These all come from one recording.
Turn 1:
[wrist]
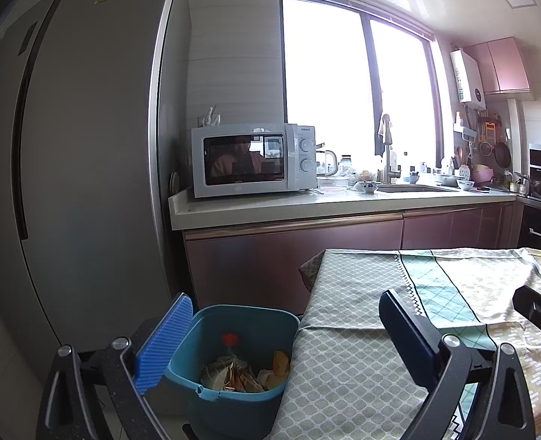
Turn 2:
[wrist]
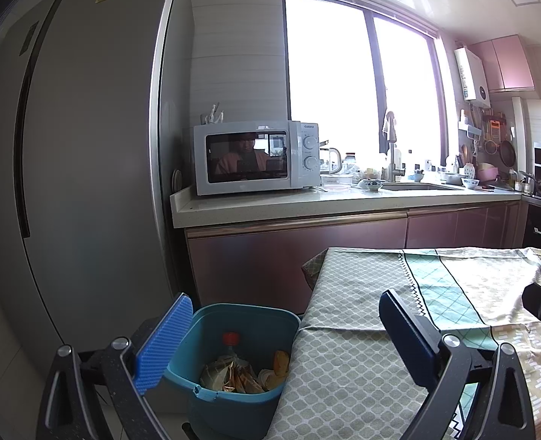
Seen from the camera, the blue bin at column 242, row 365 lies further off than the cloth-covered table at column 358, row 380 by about 0.19m.
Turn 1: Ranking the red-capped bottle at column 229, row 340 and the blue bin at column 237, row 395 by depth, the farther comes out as the red-capped bottle.
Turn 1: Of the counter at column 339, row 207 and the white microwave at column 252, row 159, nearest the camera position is the counter.
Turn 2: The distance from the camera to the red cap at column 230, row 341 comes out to 0.39m.
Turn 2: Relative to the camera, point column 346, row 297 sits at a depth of 0.31m.
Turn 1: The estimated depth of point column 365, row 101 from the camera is 1.34m.
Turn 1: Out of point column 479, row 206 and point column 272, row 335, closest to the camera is point column 272, row 335.
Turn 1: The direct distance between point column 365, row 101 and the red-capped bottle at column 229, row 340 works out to 1.57m.
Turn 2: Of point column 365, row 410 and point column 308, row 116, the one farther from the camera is point column 308, row 116.
